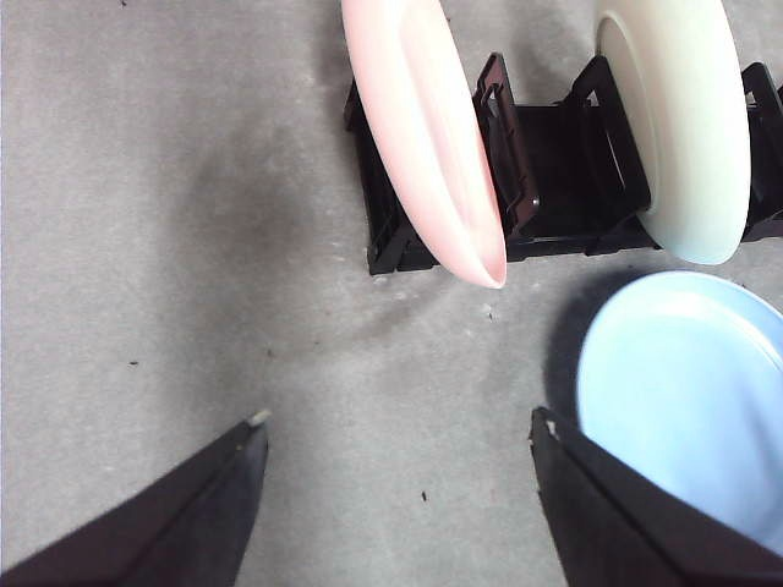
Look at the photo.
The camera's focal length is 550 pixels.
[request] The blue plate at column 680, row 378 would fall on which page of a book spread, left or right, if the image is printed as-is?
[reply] right
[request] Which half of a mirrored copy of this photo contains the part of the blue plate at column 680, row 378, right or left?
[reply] left
